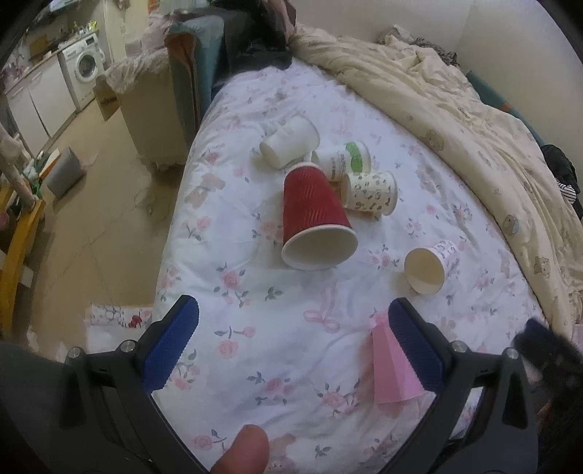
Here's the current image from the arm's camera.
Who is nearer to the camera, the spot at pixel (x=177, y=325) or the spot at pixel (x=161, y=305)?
spot at pixel (x=177, y=325)
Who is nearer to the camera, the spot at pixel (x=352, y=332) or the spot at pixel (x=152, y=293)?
spot at pixel (x=352, y=332)
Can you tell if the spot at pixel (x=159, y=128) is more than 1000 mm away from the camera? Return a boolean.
False
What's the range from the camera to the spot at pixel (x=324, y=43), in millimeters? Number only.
620
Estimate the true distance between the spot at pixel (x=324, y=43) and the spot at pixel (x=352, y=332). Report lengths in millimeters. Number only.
926
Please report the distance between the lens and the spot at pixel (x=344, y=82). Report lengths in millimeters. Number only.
601
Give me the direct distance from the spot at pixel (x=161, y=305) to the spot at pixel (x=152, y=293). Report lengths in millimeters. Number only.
599
